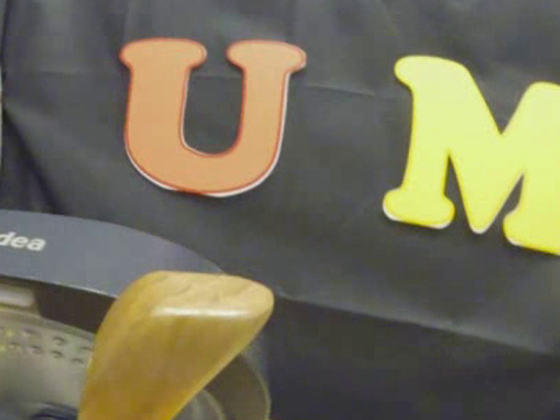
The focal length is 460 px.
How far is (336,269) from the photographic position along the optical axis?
27.17 inches

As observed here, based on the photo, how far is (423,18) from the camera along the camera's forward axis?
66.4 centimetres

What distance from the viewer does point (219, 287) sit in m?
0.092

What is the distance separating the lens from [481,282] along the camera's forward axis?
2.152 feet

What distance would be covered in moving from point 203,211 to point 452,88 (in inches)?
18.91

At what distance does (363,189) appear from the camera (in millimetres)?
684

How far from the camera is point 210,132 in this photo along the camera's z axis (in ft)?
2.304

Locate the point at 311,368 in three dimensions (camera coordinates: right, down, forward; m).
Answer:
(0.066, 0.285, 0.692)

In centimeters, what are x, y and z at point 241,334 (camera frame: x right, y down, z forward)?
(-0.7, 2.8, 8.7)

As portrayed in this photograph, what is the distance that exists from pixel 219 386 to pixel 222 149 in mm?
592

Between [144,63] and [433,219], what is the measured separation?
53.6 cm

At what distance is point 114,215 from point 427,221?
51.1cm

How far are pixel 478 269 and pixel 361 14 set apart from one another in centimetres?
48.2

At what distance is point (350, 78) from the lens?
68.2 cm

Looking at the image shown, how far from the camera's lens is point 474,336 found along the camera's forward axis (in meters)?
0.652

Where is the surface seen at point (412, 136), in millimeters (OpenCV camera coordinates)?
(218, -131, 680)

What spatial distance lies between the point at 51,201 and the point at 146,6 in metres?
0.433

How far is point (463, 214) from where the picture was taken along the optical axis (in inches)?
26.32
